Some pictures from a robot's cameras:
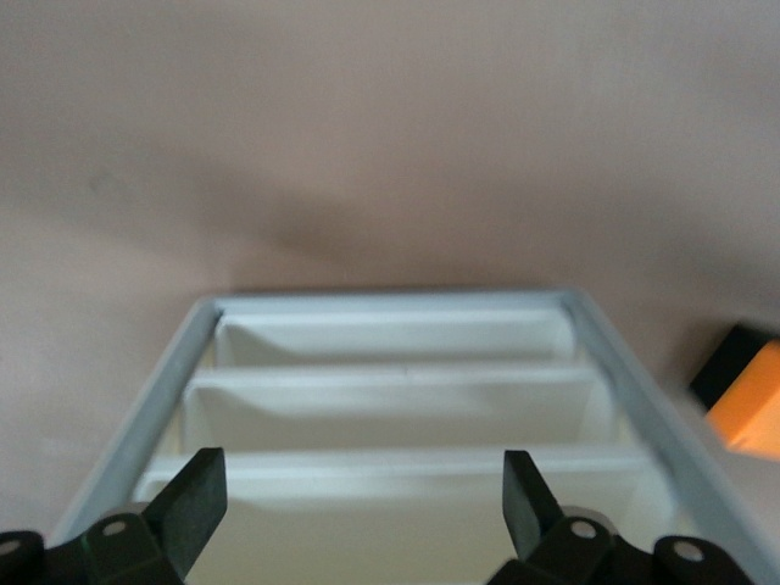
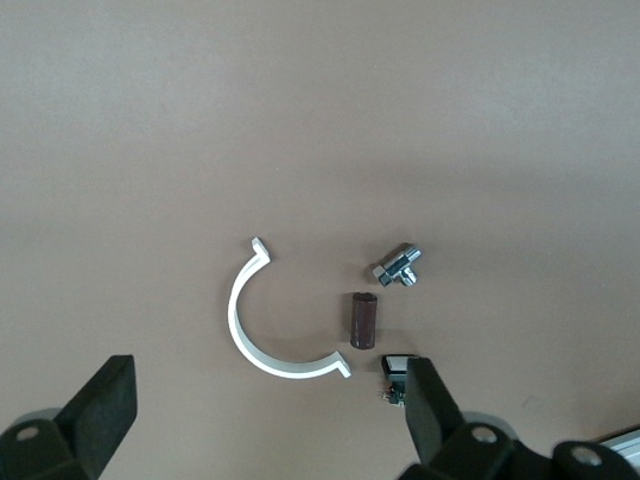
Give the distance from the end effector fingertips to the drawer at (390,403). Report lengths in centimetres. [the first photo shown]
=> roughly 13.2 centimeters
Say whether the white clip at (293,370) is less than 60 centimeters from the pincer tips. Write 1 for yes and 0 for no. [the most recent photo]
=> 1
